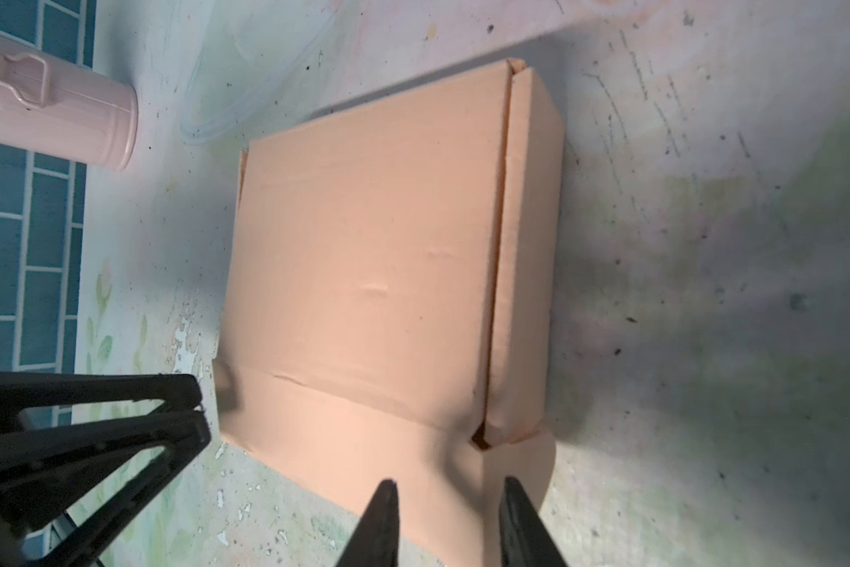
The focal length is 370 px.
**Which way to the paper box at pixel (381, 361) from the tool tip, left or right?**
Left.

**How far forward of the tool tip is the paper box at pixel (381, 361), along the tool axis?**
1.4in.

